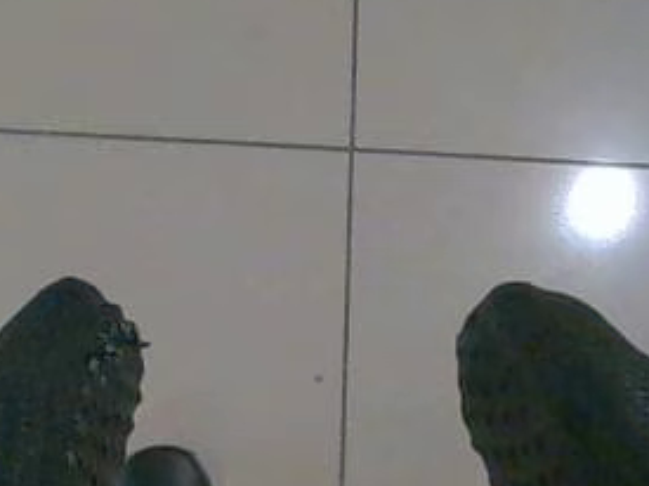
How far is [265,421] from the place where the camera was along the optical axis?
0.648 meters

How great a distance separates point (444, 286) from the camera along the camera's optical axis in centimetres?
67.9

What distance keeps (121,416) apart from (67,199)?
583 mm

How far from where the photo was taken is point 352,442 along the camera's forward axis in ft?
2.148

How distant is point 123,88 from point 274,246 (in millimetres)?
157

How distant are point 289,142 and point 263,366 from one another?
6.31 inches

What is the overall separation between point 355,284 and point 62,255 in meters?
0.205

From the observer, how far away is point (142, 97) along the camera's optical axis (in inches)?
26.39

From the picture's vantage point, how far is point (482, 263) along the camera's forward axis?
68.6 cm

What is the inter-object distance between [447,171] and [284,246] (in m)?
0.130

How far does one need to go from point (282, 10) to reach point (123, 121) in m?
0.142

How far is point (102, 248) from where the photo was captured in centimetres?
64.8

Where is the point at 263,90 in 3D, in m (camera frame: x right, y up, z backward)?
(-0.045, 0.109, -0.683)

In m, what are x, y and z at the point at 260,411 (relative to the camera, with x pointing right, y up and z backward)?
(-0.045, -0.117, -0.648)

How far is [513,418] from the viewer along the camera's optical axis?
3.59 inches

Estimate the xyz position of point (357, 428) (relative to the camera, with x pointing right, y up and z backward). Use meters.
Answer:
(0.022, -0.128, -0.656)

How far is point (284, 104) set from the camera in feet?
2.245

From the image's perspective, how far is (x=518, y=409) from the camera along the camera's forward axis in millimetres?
91
